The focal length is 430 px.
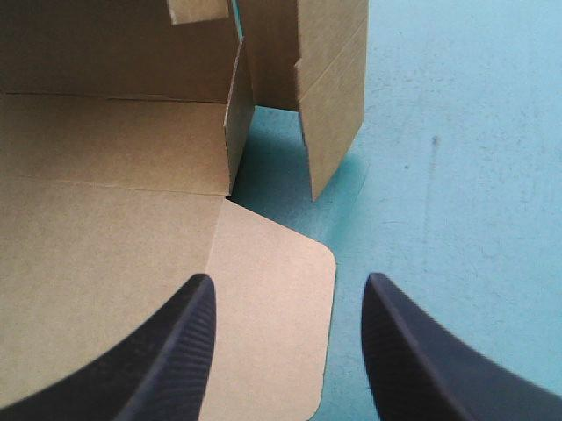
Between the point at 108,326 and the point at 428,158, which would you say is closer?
the point at 108,326

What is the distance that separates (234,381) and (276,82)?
0.757 ft

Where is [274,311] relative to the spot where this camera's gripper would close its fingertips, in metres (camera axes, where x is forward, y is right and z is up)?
(0.198, -0.006, -0.058)

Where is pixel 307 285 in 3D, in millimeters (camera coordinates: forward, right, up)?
(328, 21, -72)

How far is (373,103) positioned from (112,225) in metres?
0.261

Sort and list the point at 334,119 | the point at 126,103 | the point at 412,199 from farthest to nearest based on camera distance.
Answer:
the point at 126,103, the point at 412,199, the point at 334,119

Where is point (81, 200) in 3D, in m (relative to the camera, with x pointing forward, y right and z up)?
(0.382, -0.174, -0.009)

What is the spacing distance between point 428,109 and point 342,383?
0.825 ft

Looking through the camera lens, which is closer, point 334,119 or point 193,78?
point 334,119

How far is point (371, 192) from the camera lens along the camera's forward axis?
0.365m

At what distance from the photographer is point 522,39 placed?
431 millimetres

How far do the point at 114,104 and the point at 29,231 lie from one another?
0.458ft

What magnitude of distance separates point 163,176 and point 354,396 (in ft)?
0.764

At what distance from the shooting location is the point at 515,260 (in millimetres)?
321

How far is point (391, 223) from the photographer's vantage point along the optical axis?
1.143 feet

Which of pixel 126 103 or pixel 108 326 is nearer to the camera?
pixel 108 326

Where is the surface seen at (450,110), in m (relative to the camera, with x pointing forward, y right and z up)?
(0.399, 0.156, 0.073)

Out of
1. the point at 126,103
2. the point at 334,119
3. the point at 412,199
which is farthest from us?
the point at 126,103

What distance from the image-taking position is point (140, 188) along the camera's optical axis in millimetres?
382

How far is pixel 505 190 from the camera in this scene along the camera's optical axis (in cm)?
35.1

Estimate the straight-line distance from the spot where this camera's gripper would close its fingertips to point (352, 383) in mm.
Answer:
200

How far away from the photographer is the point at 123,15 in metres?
0.324

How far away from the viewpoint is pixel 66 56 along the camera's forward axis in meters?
0.377

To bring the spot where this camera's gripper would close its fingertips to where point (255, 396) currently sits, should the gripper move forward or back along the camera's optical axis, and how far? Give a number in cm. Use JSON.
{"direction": "forward", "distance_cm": 17.1}

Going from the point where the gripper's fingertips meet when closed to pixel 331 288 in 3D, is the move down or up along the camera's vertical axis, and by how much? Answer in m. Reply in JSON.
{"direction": "down", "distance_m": 0.042}

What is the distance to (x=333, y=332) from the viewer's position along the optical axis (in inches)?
12.20

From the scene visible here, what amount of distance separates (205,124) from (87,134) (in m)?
0.114
